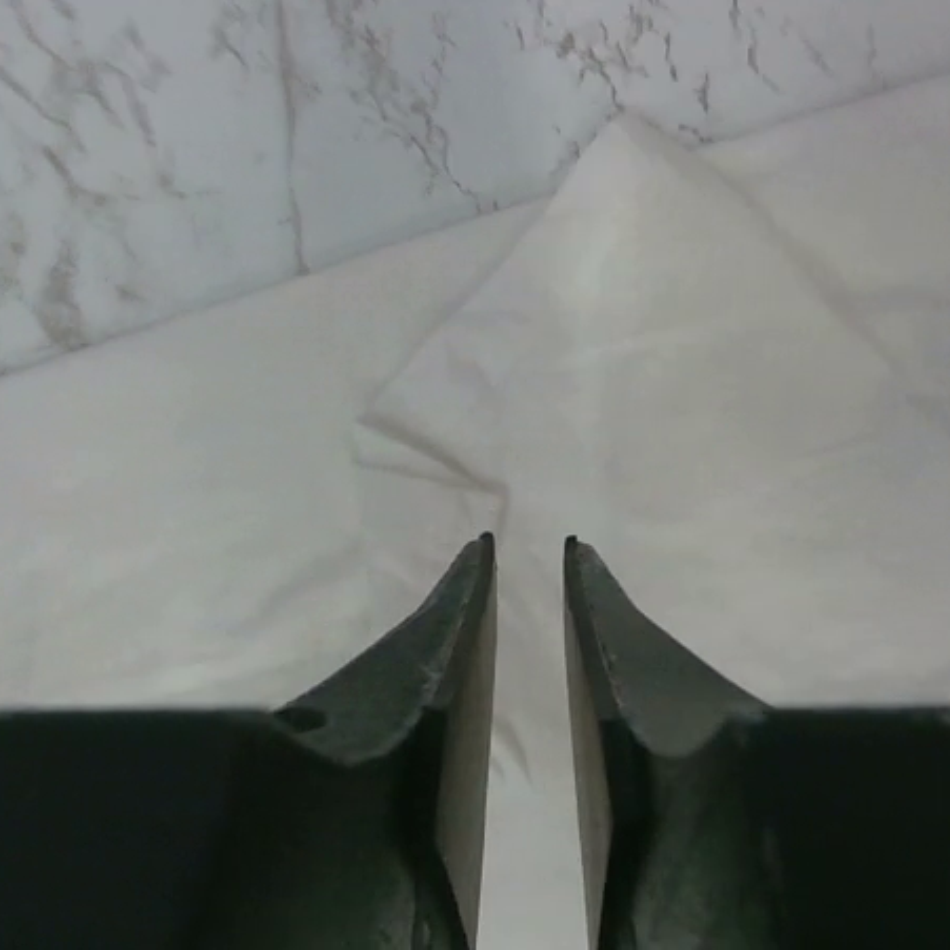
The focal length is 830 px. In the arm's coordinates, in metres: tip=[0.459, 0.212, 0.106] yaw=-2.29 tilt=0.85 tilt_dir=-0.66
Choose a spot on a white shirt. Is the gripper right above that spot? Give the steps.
White shirt: pixel (713, 361)
Where the gripper would land: (552, 515)
Offset right in the picture ≈ 0.045 m
Offset up in the picture ≈ 0.043 m
Picture right, in the arm's axes = (cos(yaw), sin(yaw)) = (cos(-2.29), sin(-2.29)) = (-0.659, -0.752)
Picture up, in the arm's axes = (-sin(yaw), cos(yaw)) = (0.752, -0.659)
Move = offset right × picture right + offset up × picture up = 0.045 × (-0.659, -0.752) + 0.043 × (0.752, -0.659) = (0.003, -0.062) m
Goal = tip + move = (0.459, 0.212) + (0.003, -0.062) = (0.462, 0.150) m
Distance to move = √(0.003² + (-0.062)²) = 0.062 m
Lined up (within 0.02 m)? 0.062 ≥ 0.02, so no
